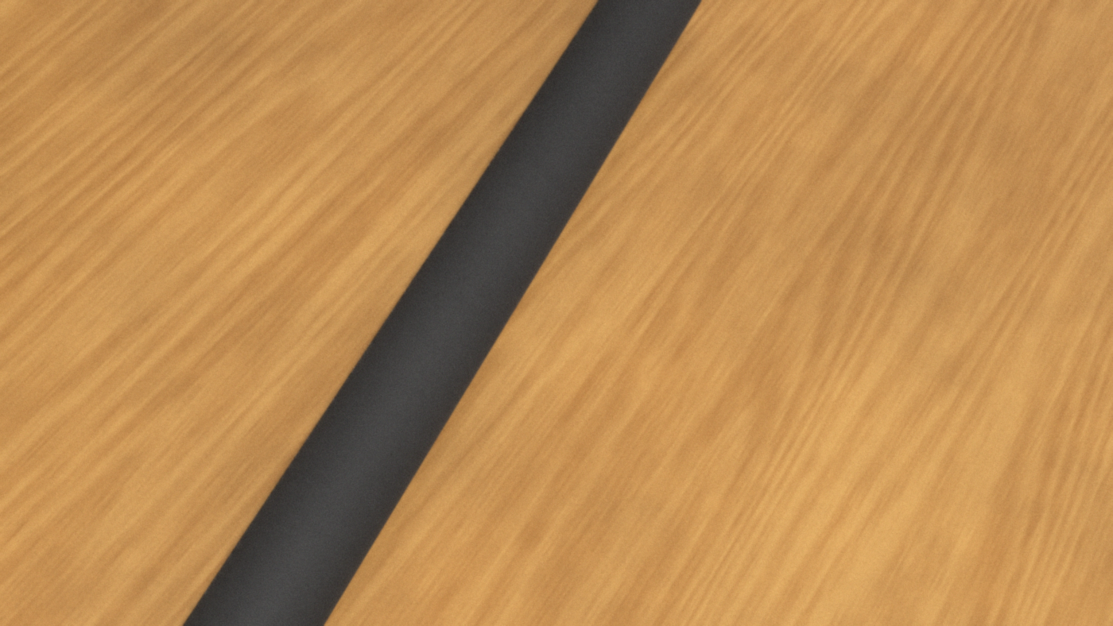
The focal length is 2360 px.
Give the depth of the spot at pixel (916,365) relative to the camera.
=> ~62.7 cm
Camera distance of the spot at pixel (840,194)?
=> ~66.2 cm
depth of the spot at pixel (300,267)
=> ~57.7 cm
